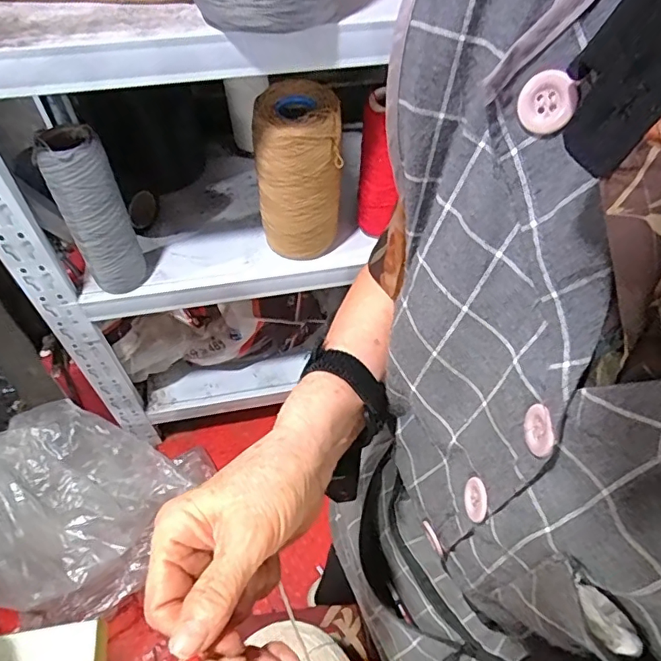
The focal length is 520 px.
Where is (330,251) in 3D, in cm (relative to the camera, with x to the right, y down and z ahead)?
(0.0, -16.1, 106.6)

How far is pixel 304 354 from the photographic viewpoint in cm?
144.1

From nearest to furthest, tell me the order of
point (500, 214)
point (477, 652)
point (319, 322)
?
point (500, 214) < point (477, 652) < point (319, 322)

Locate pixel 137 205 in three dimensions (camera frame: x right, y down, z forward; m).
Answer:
(-0.378, -0.246, 1.027)

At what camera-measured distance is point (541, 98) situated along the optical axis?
217 mm

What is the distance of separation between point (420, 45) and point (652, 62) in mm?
112

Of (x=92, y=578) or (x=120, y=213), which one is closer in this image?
(x=120, y=213)

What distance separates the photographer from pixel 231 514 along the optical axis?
25.5 centimetres

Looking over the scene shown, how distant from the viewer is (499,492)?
0.262m

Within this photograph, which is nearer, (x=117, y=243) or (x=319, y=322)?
(x=117, y=243)

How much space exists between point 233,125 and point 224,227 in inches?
11.02

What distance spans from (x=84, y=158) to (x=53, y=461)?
2.572ft

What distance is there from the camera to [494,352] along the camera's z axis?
0.872 feet

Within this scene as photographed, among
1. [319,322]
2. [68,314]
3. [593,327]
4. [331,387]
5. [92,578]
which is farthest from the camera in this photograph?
[319,322]

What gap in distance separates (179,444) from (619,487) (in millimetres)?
1382

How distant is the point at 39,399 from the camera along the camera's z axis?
1437 mm

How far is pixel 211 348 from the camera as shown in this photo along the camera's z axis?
1315 mm

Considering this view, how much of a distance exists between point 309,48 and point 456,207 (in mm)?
526

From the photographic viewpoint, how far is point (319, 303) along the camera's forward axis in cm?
145.9

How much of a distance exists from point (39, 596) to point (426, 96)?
1229 millimetres

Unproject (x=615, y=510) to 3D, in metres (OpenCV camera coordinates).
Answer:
(0.116, 0.073, 0.206)

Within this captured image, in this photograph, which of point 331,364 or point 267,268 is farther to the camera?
point 267,268

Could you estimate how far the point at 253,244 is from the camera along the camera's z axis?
3.508ft
